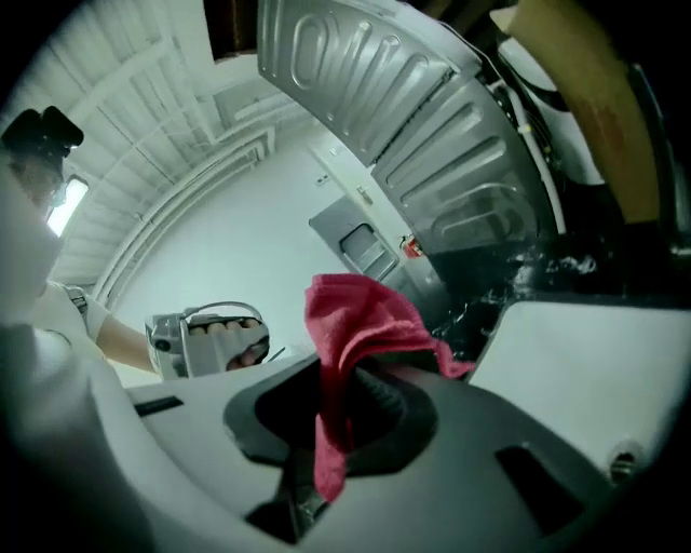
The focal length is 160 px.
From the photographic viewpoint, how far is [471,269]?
215 millimetres

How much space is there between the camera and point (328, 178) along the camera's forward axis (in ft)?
6.653

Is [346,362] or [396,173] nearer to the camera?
[346,362]

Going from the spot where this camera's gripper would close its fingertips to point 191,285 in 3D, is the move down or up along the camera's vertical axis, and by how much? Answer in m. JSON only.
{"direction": "down", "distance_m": 0.069}

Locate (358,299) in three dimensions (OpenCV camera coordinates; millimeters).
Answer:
(14, 16, 106)

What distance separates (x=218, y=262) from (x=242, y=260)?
0.297 m

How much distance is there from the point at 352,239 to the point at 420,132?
1.552 metres

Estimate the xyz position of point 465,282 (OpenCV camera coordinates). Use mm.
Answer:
(191, 10, 206)

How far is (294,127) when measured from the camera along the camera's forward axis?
182.4cm

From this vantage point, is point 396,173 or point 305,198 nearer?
point 396,173

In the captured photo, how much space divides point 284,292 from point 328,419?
1.869 m

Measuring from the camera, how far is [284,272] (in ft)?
6.113

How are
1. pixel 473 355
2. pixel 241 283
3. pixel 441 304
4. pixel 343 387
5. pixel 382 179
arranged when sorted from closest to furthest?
pixel 343 387
pixel 473 355
pixel 441 304
pixel 382 179
pixel 241 283

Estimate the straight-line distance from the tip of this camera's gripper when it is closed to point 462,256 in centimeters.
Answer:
29.7

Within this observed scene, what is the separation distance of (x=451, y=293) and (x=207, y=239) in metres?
2.282

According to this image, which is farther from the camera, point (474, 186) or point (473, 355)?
point (474, 186)

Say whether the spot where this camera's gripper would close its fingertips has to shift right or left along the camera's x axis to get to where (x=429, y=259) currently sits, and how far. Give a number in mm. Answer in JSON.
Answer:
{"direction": "right", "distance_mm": 224}

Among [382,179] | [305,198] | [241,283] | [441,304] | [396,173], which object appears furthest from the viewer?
[305,198]

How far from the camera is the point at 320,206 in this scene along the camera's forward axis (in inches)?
78.55

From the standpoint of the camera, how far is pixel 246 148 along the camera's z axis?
1.452 metres

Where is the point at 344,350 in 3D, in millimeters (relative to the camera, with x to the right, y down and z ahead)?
(5, 45, 92)

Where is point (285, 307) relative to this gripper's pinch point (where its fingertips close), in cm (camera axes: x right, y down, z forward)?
(-59.5, 31.9, 173.8)

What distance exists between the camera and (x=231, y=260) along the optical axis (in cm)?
171.3

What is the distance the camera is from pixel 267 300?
179.7 cm

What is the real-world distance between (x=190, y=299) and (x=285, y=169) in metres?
2.034

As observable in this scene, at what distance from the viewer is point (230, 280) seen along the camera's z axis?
1.702 meters

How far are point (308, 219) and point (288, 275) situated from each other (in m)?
0.733
